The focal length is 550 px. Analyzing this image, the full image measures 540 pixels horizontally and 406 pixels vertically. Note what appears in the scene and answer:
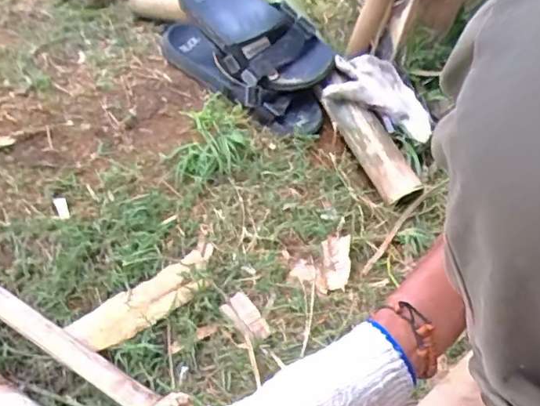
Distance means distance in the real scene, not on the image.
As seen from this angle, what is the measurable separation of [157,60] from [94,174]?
0.240 meters

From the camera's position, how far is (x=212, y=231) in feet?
2.363

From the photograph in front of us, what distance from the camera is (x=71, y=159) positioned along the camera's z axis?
2.456ft

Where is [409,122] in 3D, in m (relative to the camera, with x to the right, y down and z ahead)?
(0.202, -0.115, 0.815)

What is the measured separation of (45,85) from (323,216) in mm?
458

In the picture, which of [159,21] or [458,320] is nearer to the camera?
[458,320]

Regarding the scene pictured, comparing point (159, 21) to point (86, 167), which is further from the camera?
point (159, 21)

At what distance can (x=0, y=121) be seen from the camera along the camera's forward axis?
2.510 feet

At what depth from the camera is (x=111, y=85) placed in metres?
0.826

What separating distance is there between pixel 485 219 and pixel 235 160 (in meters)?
0.597

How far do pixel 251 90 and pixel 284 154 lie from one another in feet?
0.361

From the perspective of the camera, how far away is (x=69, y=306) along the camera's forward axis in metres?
0.639

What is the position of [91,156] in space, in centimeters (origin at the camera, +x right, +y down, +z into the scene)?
(-24.7, -6.4, 75.6)

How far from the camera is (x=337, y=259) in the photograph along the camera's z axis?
0.739m

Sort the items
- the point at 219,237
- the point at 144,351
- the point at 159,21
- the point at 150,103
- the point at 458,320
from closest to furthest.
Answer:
the point at 458,320 < the point at 144,351 < the point at 219,237 < the point at 150,103 < the point at 159,21

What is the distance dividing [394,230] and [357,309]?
141 mm

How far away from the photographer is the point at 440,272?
0.416 meters

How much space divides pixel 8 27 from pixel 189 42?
1.066 feet

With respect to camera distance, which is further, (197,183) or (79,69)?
(79,69)

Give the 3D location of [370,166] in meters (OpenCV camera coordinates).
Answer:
(0.145, -0.052, 0.804)

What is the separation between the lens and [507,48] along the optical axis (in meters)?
0.184

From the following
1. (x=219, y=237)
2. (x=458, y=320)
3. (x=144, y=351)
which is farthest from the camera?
(x=219, y=237)

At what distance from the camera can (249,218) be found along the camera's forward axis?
0.758 metres
